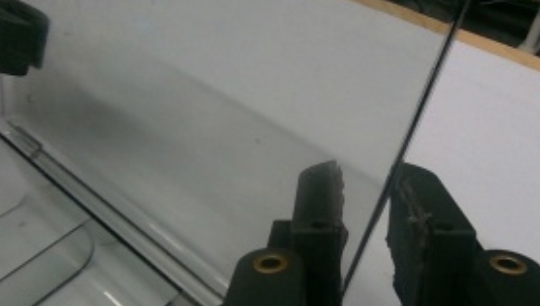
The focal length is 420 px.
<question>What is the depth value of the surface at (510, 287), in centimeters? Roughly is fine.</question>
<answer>6 cm or so.</answer>
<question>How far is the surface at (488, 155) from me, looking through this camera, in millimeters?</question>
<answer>The surface at (488, 155) sits about 250 mm away.</answer>
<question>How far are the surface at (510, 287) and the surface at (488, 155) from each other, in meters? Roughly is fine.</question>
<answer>roughly 0.22 m</answer>
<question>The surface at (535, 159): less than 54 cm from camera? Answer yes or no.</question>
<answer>Yes</answer>
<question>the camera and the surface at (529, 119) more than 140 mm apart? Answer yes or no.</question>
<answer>Yes</answer>
